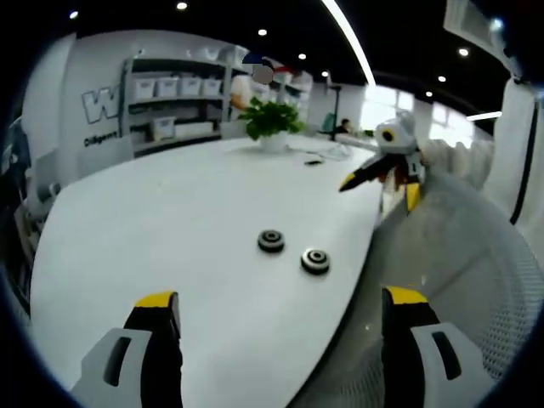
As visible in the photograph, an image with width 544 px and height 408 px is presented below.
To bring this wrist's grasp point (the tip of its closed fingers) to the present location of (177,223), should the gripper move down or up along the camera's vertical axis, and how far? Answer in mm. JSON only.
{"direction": "up", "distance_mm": 31}

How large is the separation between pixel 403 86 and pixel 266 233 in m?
5.662

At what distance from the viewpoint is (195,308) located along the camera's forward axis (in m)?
0.175

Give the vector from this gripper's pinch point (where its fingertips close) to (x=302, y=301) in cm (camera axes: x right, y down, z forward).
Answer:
(2.8, 5.6, 8.7)

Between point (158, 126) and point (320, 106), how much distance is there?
4.313 m

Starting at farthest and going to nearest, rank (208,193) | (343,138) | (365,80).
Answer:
(365,80)
(343,138)
(208,193)

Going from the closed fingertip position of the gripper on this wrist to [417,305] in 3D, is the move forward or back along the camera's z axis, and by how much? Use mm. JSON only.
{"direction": "back", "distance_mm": 49}

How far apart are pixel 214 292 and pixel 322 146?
1.395 m

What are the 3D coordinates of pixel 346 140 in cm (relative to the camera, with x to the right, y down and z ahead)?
(140.2, -137.8, 327.8)

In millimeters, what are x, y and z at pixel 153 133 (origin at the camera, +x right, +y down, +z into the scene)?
(-1588, -968, 1787)

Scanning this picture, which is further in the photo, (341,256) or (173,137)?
(173,137)

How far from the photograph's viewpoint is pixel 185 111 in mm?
2271

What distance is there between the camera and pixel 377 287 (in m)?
0.225

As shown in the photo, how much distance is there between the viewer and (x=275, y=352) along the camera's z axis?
141 mm

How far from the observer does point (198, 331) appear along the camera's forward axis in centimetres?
14.9

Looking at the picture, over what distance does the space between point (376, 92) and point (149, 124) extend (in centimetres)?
533.5

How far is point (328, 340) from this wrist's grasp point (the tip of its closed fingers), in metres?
0.107

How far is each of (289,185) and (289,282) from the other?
13.86 inches

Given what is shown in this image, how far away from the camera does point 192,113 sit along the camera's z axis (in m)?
2.377

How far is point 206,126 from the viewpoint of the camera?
244.6cm

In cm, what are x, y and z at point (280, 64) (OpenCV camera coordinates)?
(7.6, -335.8, 321.0)

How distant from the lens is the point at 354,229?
1.151 ft

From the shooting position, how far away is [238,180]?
544 mm

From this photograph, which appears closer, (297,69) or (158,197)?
(158,197)

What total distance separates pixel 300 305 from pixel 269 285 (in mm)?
49

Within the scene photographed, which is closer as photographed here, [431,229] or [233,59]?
[431,229]

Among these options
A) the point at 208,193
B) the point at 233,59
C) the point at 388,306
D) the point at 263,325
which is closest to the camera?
the point at 388,306
